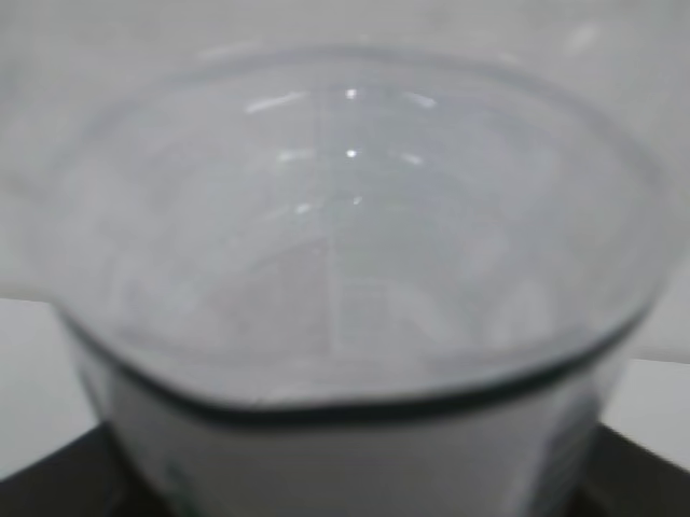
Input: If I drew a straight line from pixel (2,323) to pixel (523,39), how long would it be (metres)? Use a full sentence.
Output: The segment joining pixel (2,323) and pixel (523,39) has a length of 0.46m.
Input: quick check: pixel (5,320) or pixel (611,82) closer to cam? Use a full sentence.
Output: When pixel (5,320) and pixel (611,82) are compared by distance to the camera, the closer is pixel (611,82).
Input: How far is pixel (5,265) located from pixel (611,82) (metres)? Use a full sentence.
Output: In the real scene, pixel (5,265) and pixel (611,82) are separated by 0.52m, point to point.
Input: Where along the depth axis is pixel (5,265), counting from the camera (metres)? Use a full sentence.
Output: Along the camera's viewing axis, pixel (5,265) is 0.48m out.
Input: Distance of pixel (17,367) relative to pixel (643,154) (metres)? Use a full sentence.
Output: Taking depth into account, pixel (643,154) and pixel (17,367) are 0.48m apart.
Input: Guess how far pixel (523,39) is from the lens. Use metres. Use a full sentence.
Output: The estimated depth of pixel (523,39) from the camera is 0.36m.
